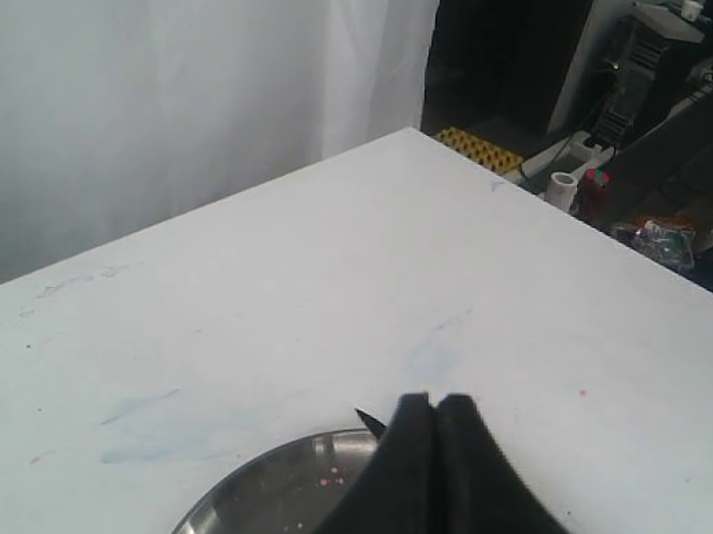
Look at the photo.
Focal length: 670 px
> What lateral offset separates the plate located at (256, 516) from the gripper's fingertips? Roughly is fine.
4 inches to the left
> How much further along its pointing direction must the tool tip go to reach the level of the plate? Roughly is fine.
About 9 inches
